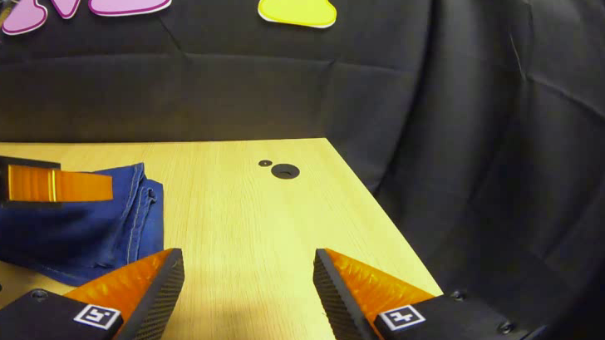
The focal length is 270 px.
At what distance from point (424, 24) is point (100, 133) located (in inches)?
32.52

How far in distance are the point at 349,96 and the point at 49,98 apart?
2.299 feet

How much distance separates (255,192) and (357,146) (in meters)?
0.350

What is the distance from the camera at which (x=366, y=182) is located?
78.9 centimetres

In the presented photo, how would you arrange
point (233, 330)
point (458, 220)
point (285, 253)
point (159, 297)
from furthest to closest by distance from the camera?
1. point (458, 220)
2. point (285, 253)
3. point (233, 330)
4. point (159, 297)

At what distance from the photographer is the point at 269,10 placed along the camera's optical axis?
15.70 inches

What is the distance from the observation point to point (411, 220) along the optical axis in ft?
2.201

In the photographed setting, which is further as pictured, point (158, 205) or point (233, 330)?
point (158, 205)

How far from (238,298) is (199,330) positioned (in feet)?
0.222

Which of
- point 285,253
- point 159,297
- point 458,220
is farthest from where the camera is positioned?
point 458,220

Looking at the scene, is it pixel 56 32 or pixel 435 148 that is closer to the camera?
pixel 56 32

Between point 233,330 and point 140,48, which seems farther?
point 140,48

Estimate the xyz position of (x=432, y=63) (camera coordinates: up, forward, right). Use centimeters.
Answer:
(26.3, 53.0, 32.3)

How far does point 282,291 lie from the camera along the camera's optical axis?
30.1cm

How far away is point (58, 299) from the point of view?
2.11 inches

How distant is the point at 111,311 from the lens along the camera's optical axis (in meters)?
0.061

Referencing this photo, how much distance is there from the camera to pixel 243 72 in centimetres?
48.1

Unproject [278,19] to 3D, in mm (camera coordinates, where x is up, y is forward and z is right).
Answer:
(311, 417, -30)

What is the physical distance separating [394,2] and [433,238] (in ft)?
2.097

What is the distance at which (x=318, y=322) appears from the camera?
10.45 inches

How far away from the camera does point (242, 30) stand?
1.361 ft

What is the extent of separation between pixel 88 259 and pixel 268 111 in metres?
0.474

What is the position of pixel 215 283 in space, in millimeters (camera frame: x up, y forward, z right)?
(-165, 293, -98)
